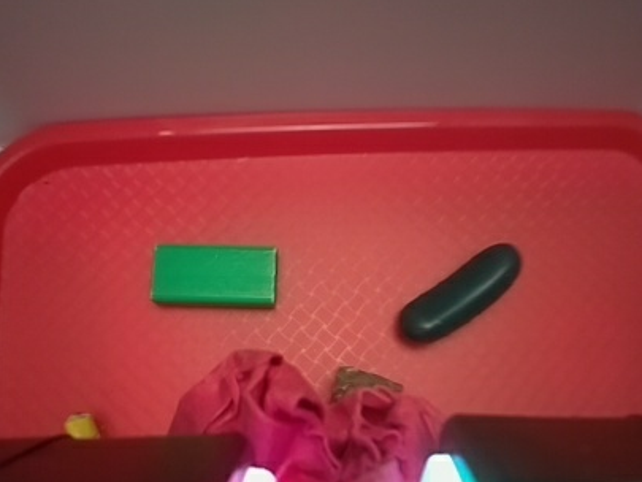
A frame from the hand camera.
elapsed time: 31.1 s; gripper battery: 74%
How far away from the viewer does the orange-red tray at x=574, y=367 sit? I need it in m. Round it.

0.28 meters or so.

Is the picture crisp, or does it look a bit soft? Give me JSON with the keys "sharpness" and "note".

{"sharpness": "a bit soft", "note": "Fine detail is slightly blurred, but the main shapes are still easy to make out."}

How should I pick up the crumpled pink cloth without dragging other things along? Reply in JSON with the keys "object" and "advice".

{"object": "crumpled pink cloth", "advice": "Pinch a raised fold and lift it straight up slowly, checking that nothing nearby is caught in it."}

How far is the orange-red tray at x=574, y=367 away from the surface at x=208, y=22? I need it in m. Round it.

Approximately 0.25 meters.

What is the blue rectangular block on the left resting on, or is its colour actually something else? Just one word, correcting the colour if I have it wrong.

Green

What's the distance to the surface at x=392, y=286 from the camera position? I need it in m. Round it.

Roughly 0.28 meters.

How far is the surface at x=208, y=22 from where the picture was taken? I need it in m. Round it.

0.23 meters from the camera.

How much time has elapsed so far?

31.1 s

